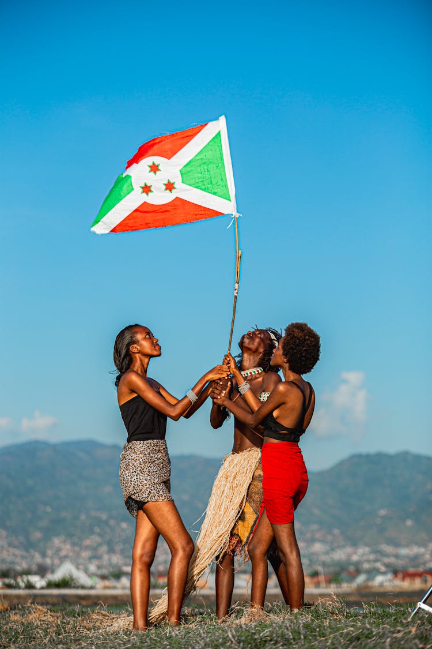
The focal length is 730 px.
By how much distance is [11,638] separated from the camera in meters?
5.78

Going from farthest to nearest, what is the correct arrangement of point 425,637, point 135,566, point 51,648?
point 135,566 > point 51,648 > point 425,637

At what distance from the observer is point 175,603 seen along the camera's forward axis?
19.0 feet

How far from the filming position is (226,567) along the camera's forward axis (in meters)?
6.16

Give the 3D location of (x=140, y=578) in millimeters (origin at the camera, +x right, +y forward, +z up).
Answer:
(-611, 5906, -2060)

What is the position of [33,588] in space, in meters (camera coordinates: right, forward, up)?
(-2.83, 11.25, -4.08)

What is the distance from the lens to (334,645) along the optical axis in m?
4.04

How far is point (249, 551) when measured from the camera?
589 centimetres

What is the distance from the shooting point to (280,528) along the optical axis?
18.5ft

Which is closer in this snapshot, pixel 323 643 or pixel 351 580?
pixel 323 643

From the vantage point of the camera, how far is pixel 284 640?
14.0 ft

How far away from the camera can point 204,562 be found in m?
6.11

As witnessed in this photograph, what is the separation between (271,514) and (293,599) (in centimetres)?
65

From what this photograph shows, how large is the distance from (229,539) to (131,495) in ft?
3.15

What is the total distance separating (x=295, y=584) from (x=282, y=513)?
1.71ft

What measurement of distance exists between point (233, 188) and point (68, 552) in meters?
61.5

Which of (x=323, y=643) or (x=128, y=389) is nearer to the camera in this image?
(x=323, y=643)

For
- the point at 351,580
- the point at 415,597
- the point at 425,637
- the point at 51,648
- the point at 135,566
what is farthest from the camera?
the point at 351,580

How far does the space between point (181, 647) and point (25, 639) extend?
1.98 metres

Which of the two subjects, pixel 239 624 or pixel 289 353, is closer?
pixel 239 624

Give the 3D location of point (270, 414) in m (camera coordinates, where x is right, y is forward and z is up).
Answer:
(0.44, 5.84, -0.72)

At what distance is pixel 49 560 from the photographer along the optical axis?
59.3 metres

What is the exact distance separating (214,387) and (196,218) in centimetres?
163
